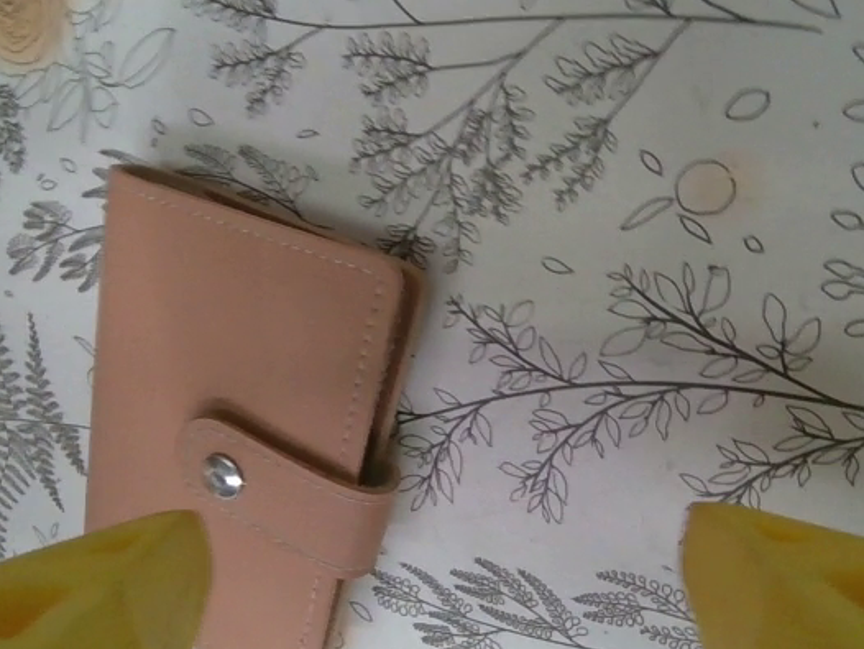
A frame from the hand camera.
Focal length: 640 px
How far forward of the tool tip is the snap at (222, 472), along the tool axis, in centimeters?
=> 3.2
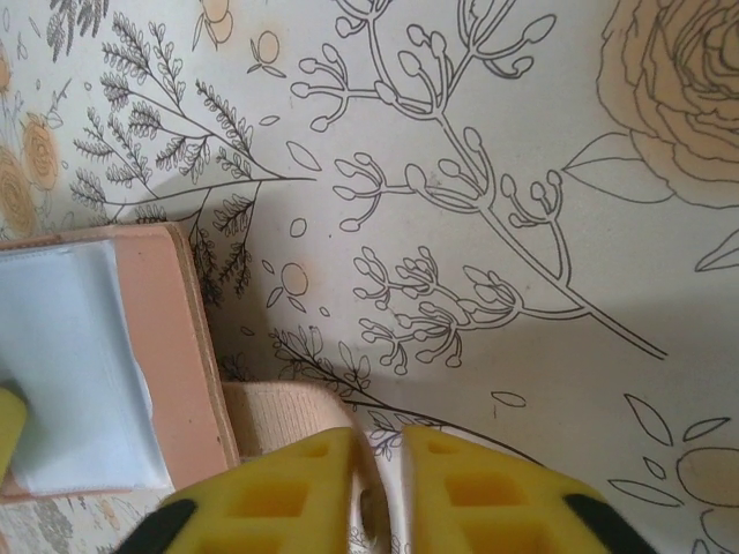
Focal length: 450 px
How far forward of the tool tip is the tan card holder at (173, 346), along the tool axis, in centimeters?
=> 3.3
